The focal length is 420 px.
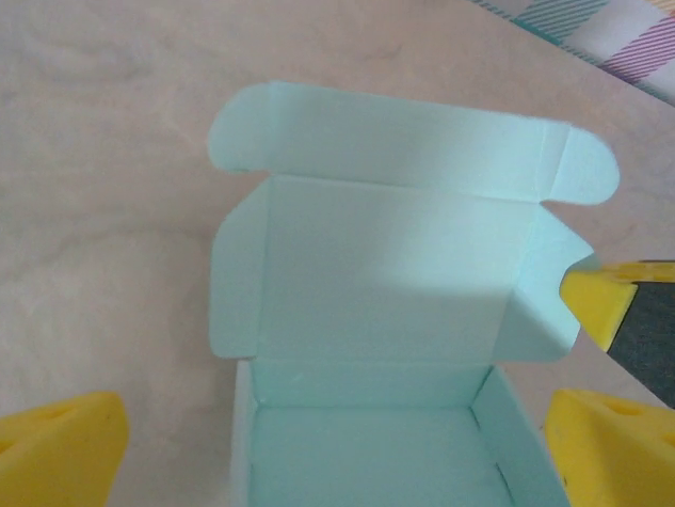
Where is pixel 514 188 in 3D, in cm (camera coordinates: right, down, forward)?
(8.6, -3.2, 20.5)

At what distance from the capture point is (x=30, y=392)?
0.669ft

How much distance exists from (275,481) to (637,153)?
61.4 cm

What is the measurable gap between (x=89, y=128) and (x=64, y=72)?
4.1cm

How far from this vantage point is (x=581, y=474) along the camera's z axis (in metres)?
0.082

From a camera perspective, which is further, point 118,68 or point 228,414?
point 118,68

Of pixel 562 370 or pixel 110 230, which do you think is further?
pixel 562 370

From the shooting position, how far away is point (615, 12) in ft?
1.779

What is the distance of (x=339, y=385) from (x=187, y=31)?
0.275m

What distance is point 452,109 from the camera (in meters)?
0.181

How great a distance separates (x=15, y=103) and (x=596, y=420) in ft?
1.023

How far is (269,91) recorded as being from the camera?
6.40 inches

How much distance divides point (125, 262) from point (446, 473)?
0.218m

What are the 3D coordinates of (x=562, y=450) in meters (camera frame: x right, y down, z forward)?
(0.048, 0.042, 0.089)

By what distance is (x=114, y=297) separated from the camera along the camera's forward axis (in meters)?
0.233

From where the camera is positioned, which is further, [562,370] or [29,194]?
[562,370]

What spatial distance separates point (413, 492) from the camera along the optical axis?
0.221 m

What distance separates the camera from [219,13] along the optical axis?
0.326 m

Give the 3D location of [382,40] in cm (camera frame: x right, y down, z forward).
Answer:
(4.3, -20.6, 40.2)

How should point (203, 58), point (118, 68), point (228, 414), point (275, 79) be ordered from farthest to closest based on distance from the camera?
point (275, 79) > point (203, 58) > point (118, 68) > point (228, 414)

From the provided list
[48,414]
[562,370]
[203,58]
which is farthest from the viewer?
[562,370]

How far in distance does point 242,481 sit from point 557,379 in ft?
0.995

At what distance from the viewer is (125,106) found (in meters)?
0.270
